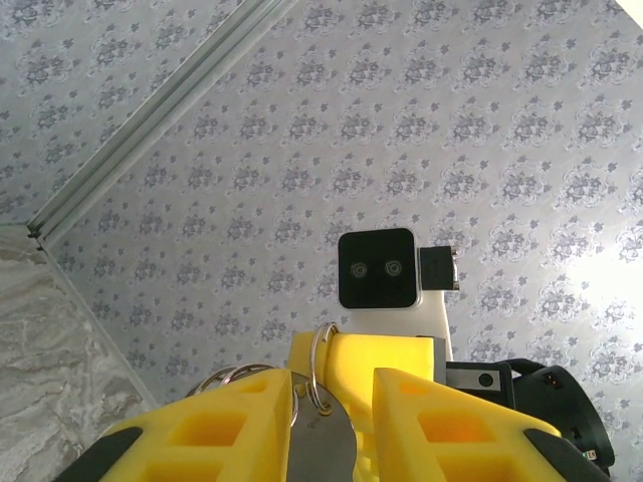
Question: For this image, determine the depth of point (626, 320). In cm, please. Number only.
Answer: 57.0

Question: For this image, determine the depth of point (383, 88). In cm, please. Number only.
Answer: 61.9

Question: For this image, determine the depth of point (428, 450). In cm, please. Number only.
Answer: 5.9

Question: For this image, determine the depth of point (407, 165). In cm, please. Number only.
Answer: 62.0

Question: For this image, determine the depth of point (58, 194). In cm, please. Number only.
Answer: 70.9

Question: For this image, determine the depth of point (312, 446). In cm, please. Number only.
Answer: 11.8

